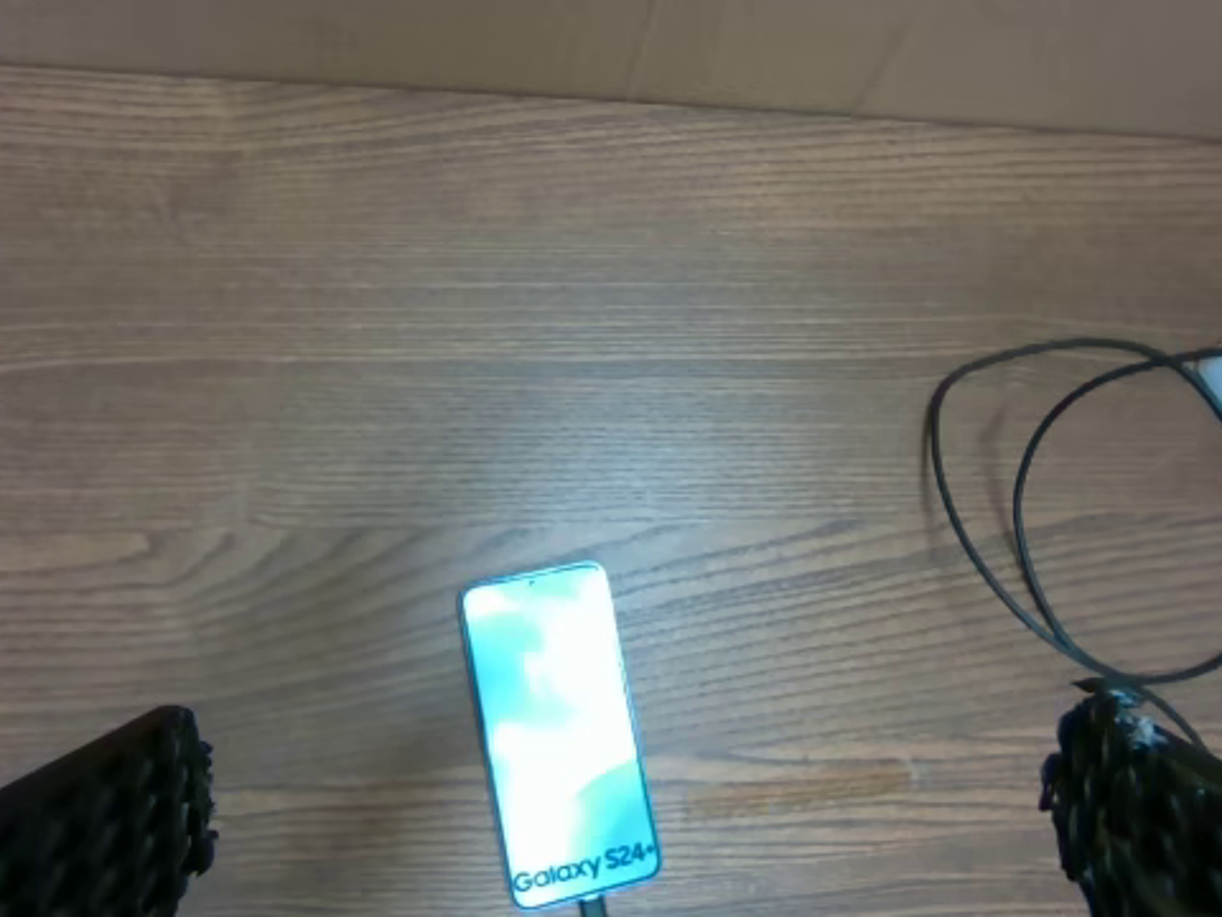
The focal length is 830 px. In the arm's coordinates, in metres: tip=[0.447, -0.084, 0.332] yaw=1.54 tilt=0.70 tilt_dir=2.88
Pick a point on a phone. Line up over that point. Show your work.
Phone: pixel (581, 844)
Where the gripper would land: (480, 670)
Error right in the image ~ 0.053 m
Error up in the image ~ -0.082 m
Image right, in the arm's axes = (cos(yaw), sin(yaw)) = (cos(1.54), sin(1.54)) = (0.031, 1.000)
Image up, in the arm's axes = (-sin(yaw), cos(yaw)) = (-1.000, 0.031)
Move = error right * image right + error up * image up = 0.053 * (0.031, 1.000) + (-0.082) * (-1.000, 0.031) = (0.084, 0.050) m
Target = tip + move = (0.447, -0.084) + (0.084, 0.050) = (0.531, -0.034) m
Length of the move = sqrt(0.084**2 + 0.050**2) = 0.098 m
Already lined up (within 0.02 m)? 0.098 >= 0.02, so no
